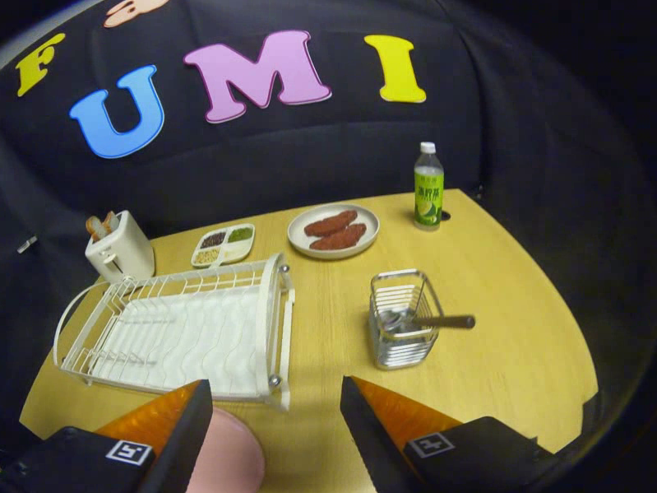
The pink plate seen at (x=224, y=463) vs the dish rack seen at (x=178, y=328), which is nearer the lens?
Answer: The pink plate
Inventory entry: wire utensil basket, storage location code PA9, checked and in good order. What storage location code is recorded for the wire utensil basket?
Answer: PA9
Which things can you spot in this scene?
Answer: I can see a white dish rack, a toaster with bread, a divided tray of food, a plate of reddish-brown food, a green bottle, a wire basket with a utensil, a pink round item, and colourful letters on a dark backdrop.
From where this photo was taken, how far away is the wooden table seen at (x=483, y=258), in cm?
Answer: 47.6 cm
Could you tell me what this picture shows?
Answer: It shows a robot gripper's view of a light wooden table set with kitchen items and food, in front of a dark cloth decorated with colourful letters.
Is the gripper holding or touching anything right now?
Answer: No, its jaws are open and don't appear to be holding anything.
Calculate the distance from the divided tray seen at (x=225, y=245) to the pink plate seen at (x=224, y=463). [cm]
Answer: 53.7 cm
